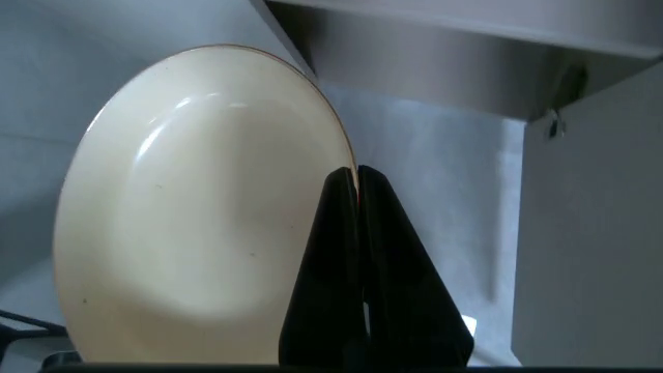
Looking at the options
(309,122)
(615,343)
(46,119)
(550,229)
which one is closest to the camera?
(309,122)

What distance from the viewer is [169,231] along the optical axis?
168 mm

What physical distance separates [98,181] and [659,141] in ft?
1.229

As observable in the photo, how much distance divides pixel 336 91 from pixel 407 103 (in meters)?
0.162

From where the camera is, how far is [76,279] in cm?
14.8

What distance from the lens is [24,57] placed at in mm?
541

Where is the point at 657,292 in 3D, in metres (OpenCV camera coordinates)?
(0.237, 0.078, 0.243)

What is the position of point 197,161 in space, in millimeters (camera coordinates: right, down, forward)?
(-69, -13, 172)

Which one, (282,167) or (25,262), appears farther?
(25,262)

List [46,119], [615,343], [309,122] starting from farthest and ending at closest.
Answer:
[46,119] → [615,343] → [309,122]

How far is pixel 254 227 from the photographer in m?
0.163

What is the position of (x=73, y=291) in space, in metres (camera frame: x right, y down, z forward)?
(-0.113, 0.047, 0.146)

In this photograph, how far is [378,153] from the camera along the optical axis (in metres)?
0.748

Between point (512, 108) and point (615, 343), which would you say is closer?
point (615, 343)

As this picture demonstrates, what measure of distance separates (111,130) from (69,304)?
8.0 centimetres

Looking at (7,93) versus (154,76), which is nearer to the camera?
(154,76)

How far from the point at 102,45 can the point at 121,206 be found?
645 millimetres

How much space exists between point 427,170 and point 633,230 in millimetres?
461

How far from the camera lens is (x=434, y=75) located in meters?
0.578

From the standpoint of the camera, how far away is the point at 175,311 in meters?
0.157

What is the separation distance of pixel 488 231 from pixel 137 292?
687 millimetres

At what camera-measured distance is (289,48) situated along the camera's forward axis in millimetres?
475

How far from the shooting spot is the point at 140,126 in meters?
0.169
